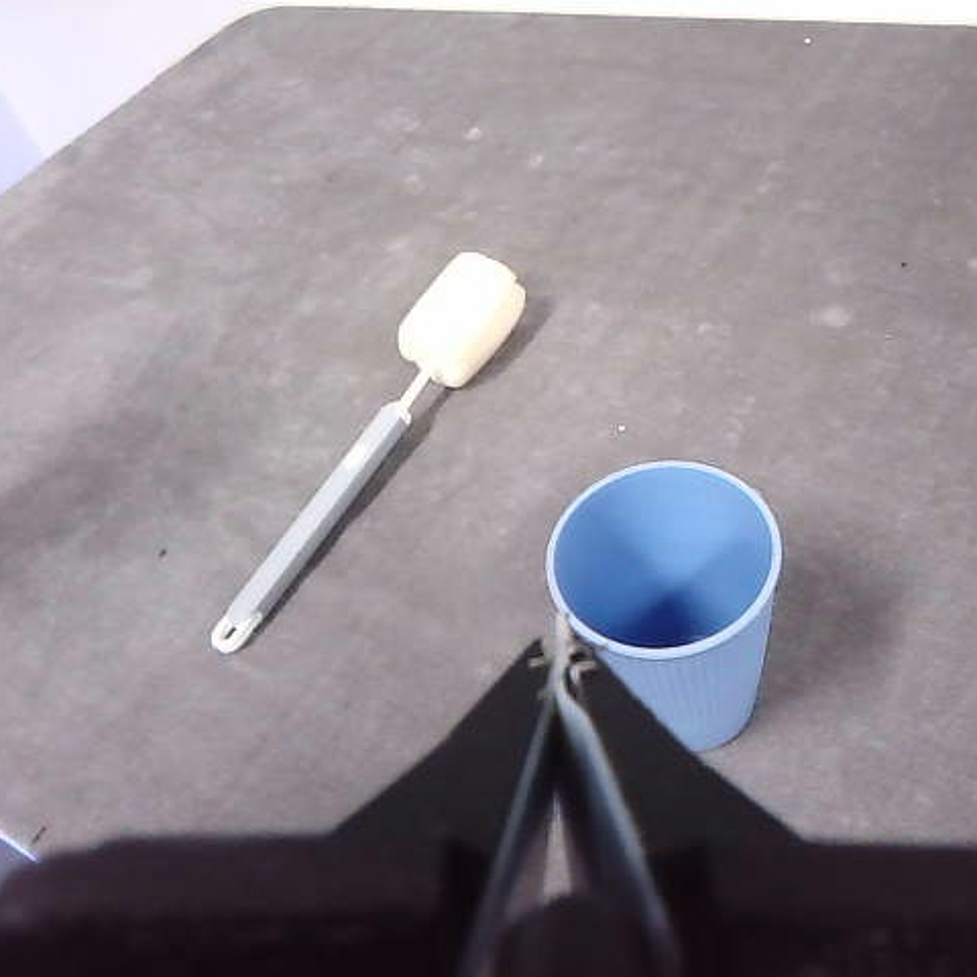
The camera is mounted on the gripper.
[INFO] L/R of the cup brush at column 365, row 458 w.r.t. gripper: left
[INFO] remaining end effector advance to the cup brush at column 365, row 458: 37.3 centimeters
